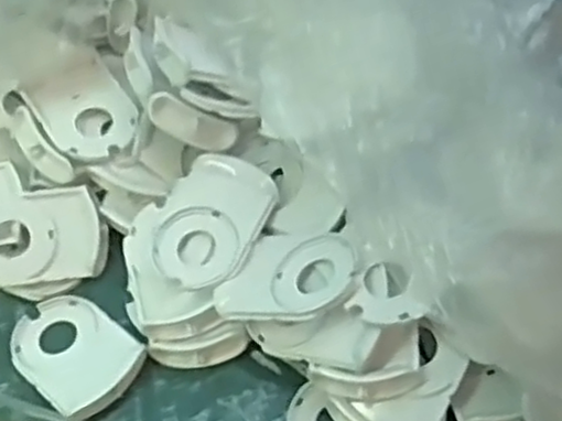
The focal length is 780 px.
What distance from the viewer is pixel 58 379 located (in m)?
0.453

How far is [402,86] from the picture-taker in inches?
16.30

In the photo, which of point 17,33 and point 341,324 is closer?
point 341,324

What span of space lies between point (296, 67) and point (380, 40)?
0.160ft

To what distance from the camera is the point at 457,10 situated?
429 millimetres

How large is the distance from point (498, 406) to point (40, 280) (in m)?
0.285

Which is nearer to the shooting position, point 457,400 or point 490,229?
point 490,229

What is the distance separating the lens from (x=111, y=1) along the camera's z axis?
55.0 centimetres

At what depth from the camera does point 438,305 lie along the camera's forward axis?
368 mm

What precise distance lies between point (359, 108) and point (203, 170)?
0.365ft

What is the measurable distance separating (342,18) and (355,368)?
19.2 cm

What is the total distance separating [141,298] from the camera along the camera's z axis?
1.532 feet

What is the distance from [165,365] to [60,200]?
0.415ft

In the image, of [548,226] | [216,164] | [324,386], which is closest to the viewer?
[548,226]

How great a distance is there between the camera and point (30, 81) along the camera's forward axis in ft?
1.654

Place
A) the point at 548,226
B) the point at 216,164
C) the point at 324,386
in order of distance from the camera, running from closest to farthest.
the point at 548,226, the point at 324,386, the point at 216,164

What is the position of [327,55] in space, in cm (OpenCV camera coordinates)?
(2.6, -8.6, 43.2)

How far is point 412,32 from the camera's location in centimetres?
42.2

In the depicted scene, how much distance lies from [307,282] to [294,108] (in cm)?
9.8

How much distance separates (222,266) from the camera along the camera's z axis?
17.85 inches

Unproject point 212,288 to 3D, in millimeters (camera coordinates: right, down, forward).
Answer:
(-40, 44, 448)

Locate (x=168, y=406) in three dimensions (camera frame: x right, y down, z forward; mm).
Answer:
(-64, 111, 448)
